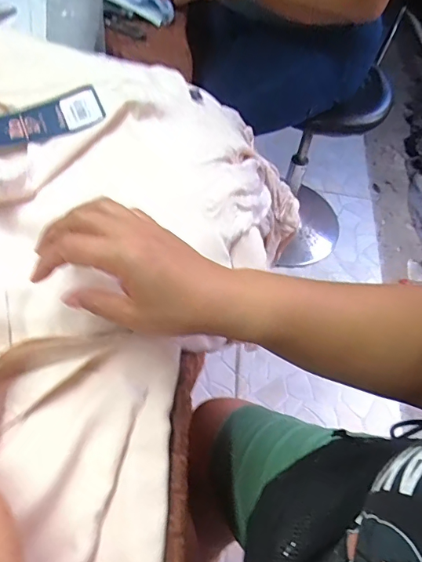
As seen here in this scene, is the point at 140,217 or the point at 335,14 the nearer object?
the point at 140,217

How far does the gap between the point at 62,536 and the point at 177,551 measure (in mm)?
80

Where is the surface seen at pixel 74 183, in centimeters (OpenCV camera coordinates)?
(-11.4, -8.0, 39.3)

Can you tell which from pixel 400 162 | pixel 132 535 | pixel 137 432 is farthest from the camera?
pixel 400 162

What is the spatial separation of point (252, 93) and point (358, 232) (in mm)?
596

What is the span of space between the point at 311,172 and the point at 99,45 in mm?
1170

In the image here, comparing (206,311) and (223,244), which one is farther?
(223,244)

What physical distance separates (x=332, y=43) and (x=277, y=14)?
0.13 m

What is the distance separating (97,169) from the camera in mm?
401

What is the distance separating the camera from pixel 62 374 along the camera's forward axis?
1.123ft

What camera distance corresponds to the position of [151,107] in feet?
1.43

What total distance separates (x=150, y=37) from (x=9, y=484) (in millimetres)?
691

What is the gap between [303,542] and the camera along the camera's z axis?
0.34m

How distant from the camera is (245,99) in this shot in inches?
48.64

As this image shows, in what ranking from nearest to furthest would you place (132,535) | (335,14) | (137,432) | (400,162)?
1. (132,535)
2. (137,432)
3. (335,14)
4. (400,162)

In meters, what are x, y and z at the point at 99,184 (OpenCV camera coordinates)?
(-0.095, -0.080, 0.396)

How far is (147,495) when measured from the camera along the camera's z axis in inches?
11.76

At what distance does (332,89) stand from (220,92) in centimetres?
31.7

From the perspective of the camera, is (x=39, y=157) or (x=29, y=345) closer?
(x=29, y=345)

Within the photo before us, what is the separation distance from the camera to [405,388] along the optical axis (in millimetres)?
340

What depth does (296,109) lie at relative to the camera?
1.17 metres

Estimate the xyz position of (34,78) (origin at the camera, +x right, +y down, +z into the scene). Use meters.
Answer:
(-0.167, -0.188, 0.457)

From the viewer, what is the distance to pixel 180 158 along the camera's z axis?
426 millimetres
